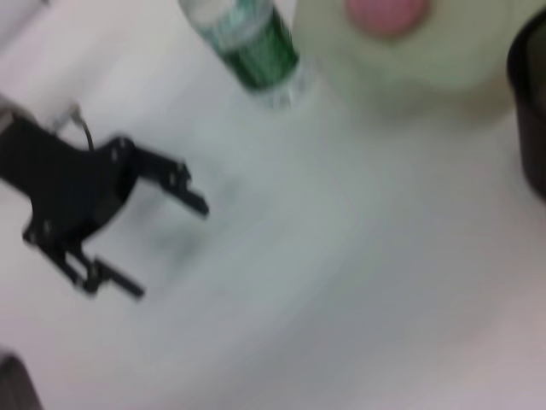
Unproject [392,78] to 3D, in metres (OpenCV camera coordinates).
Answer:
(0.087, -0.098, 0.398)

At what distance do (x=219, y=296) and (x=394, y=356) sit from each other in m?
0.14

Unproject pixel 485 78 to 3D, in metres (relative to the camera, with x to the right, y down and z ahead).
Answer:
(0.144, -0.089, 0.364)

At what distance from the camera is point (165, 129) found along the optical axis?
0.48 m

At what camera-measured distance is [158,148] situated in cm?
47.8

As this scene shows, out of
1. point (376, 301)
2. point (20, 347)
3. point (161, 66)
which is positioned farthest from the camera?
point (161, 66)

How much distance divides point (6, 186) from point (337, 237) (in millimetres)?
382

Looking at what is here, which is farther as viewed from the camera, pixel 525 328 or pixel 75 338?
pixel 75 338

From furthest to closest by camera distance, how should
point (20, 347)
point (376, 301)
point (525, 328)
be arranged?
point (20, 347) > point (376, 301) > point (525, 328)

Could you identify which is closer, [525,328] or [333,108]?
[525,328]

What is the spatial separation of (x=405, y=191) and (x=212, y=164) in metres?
0.17

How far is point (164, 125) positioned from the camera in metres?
0.49

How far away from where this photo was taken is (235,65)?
38.8 centimetres

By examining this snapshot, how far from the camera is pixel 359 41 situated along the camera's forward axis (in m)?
0.41

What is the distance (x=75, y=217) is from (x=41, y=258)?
0.637 feet

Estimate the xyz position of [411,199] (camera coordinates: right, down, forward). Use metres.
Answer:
(0.090, -0.005, 0.351)

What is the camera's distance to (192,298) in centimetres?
39.5

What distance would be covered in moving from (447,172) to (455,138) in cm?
2.6

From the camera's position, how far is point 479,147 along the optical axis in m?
0.34

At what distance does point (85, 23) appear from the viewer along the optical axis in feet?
2.03

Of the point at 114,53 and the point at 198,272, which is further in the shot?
the point at 114,53

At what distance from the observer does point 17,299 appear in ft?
1.56

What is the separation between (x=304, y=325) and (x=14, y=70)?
518 millimetres
